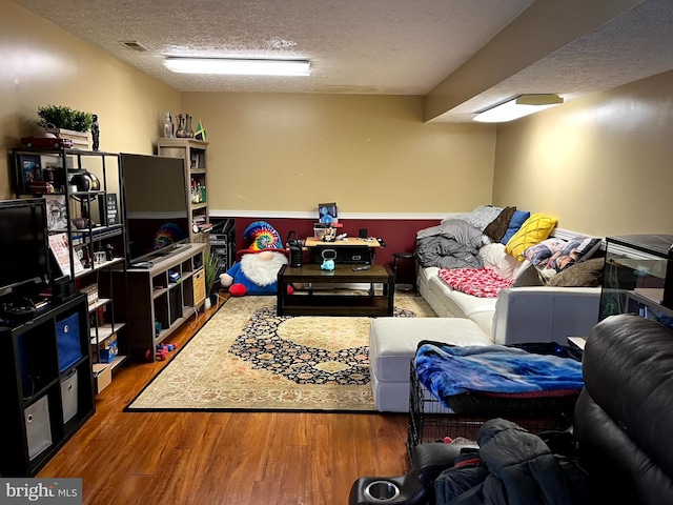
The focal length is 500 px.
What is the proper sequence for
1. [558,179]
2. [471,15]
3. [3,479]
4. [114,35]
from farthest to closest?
[558,179] → [114,35] → [471,15] → [3,479]

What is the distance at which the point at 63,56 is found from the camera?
3404 millimetres

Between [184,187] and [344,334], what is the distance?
2132 mm

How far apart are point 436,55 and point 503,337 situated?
2310 millimetres

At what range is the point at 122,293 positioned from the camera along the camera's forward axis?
12.1ft

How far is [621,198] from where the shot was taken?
11.8ft

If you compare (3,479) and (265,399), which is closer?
(3,479)

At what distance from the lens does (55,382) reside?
257cm

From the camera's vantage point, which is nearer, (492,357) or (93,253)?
(492,357)

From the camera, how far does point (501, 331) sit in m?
3.11

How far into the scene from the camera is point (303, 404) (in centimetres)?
311

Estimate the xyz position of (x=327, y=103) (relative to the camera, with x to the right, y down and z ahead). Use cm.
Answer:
(-11, -183, 610)

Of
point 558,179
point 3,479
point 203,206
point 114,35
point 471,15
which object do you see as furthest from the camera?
point 203,206

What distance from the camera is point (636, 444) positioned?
4.10 feet

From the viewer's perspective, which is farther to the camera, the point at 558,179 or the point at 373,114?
the point at 373,114

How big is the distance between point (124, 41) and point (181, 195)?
1.50 metres

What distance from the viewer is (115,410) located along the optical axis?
3031 mm

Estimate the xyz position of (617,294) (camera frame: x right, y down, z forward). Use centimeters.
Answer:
(146, 21, 256)

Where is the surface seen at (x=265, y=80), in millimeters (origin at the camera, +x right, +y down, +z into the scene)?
(-751, -1820, 5242)

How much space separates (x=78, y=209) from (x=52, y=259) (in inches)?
32.7

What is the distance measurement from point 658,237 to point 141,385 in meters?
3.27

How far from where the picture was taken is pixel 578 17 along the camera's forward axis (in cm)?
225

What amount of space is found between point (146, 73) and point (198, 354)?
9.36 ft
